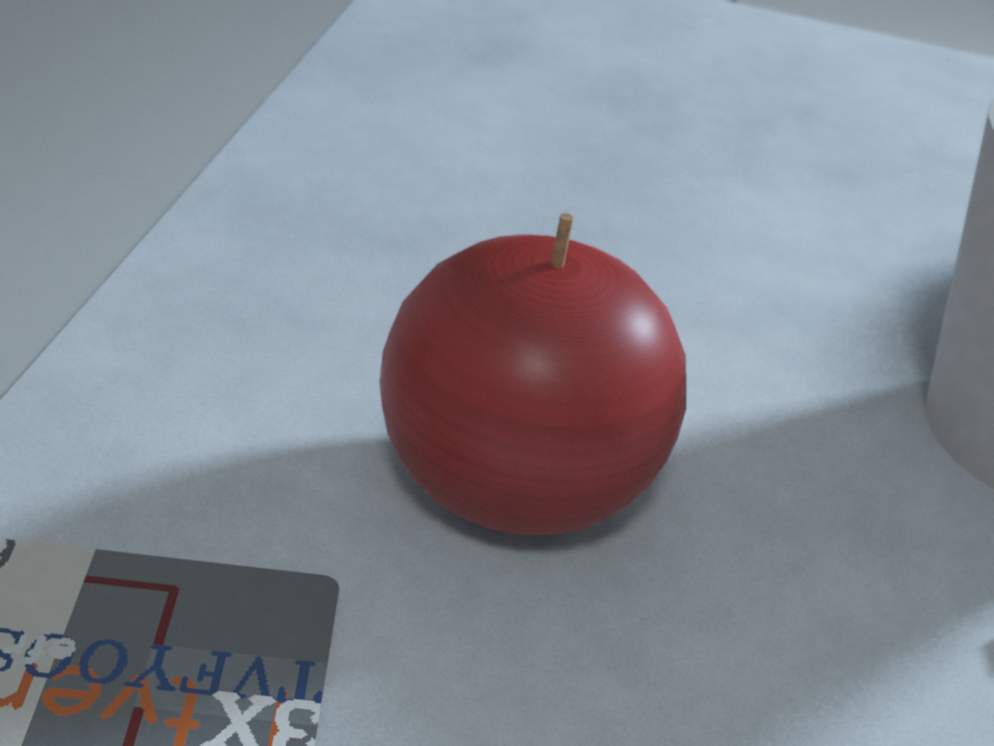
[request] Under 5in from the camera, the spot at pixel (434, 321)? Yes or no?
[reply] No.
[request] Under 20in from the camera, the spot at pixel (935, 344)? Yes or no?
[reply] Yes.
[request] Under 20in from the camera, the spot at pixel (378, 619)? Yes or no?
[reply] Yes.
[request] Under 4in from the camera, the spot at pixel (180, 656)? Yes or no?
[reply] No.
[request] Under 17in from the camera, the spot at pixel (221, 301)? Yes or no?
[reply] Yes.
